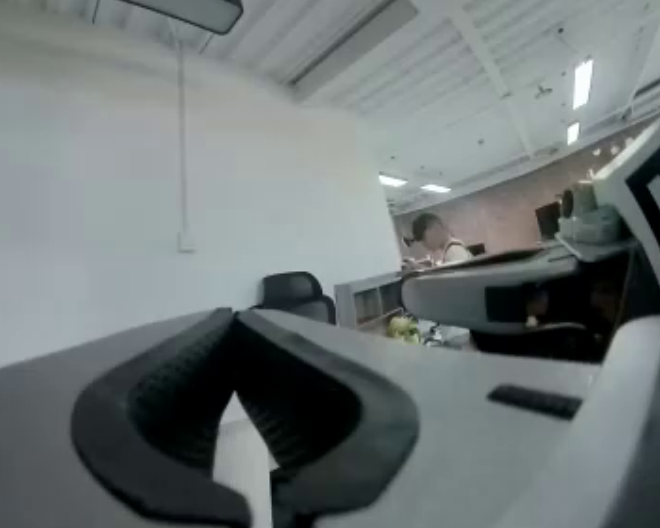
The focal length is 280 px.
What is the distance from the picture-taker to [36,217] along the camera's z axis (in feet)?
2.406

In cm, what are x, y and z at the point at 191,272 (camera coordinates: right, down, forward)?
(-64.9, 6.7, 127.3)

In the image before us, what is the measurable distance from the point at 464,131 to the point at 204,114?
171.39 inches

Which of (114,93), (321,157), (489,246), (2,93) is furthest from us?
(489,246)

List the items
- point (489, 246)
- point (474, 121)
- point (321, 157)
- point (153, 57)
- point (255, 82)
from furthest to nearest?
point (489, 246) → point (474, 121) → point (321, 157) → point (255, 82) → point (153, 57)

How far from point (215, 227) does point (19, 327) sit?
1018 mm

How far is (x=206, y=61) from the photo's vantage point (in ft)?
4.954

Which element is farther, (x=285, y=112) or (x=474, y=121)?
(x=474, y=121)

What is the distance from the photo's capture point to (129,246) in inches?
41.09

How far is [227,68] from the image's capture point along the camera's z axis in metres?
1.654

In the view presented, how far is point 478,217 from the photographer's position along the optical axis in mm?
7579

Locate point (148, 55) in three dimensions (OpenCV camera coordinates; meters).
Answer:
(-1.059, -1.245, 1.154)

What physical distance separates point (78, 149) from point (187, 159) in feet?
1.922

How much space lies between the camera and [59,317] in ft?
2.622

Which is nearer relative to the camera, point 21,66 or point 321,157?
point 21,66

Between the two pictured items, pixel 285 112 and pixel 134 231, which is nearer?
pixel 134 231

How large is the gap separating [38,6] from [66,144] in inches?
40.19

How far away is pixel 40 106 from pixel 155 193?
0.732 m

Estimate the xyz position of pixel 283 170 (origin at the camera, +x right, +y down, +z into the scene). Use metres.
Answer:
(-0.307, -0.650, 1.915)

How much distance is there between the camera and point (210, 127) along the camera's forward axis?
57.82 inches

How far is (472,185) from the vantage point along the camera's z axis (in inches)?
287.94

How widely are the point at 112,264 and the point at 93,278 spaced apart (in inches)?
3.90

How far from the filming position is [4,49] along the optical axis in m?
0.497
